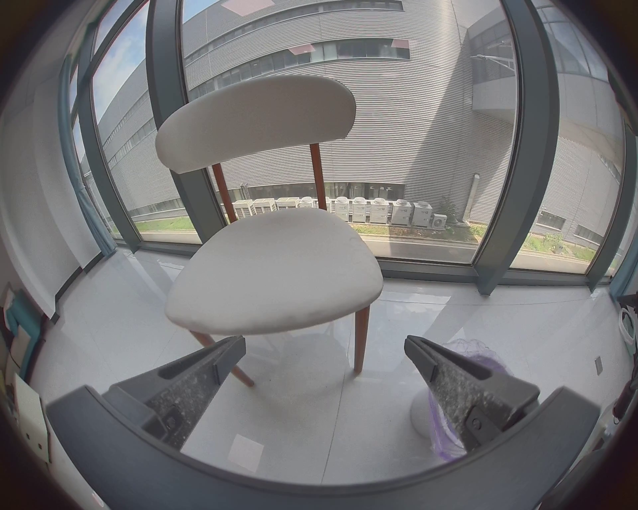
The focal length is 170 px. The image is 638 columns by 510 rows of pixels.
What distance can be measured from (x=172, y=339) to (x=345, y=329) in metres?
0.79

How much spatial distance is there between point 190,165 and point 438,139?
0.78 meters

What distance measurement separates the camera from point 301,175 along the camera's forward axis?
0.68 metres

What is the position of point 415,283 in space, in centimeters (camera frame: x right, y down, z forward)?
(45.2, 13.0, 75.2)

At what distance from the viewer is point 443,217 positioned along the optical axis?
2.106 feet

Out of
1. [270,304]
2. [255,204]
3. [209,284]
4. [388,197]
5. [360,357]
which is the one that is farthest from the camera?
[255,204]

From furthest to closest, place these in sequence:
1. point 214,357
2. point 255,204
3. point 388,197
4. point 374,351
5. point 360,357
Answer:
point 255,204
point 388,197
point 374,351
point 360,357
point 214,357

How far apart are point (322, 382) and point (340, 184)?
0.72m

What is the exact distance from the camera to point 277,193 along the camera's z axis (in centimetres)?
74.9

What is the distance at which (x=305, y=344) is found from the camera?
594 mm

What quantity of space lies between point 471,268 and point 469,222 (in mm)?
253

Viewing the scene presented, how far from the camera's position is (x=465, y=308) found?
0.61 meters

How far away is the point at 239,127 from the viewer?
0.977ft

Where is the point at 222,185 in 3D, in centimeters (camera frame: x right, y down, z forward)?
(-28.8, -21.1, 45.6)

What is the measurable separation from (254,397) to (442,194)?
101.4 cm

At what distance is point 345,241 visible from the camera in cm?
32.7

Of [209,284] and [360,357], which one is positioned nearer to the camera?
[209,284]

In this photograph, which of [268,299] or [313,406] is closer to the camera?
[268,299]

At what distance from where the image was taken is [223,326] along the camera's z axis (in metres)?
0.22

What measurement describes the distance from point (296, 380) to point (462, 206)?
92.3 centimetres

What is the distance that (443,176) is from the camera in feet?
1.78

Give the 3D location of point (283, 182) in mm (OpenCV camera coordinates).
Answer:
(-153, -319, 711)

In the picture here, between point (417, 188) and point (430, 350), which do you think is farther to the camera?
point (417, 188)
